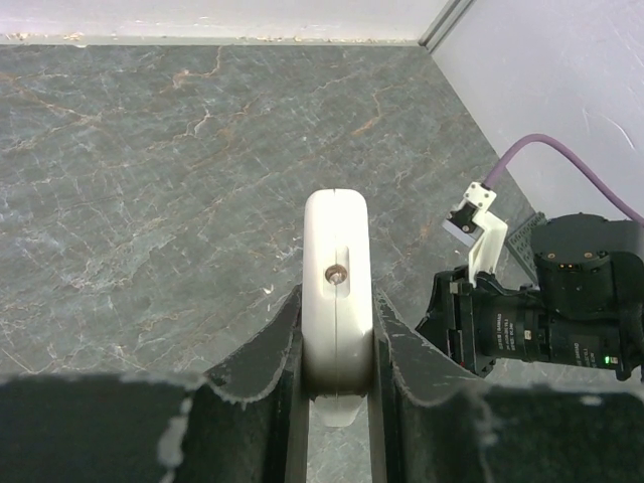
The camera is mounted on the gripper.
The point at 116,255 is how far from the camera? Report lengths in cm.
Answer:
40.0 cm
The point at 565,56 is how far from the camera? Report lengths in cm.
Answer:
66.5 cm
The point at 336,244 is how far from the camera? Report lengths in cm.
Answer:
10.6 cm
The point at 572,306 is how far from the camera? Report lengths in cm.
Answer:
29.1 cm
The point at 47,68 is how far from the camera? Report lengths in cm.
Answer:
45.6 cm
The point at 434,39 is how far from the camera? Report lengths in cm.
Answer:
82.2 cm
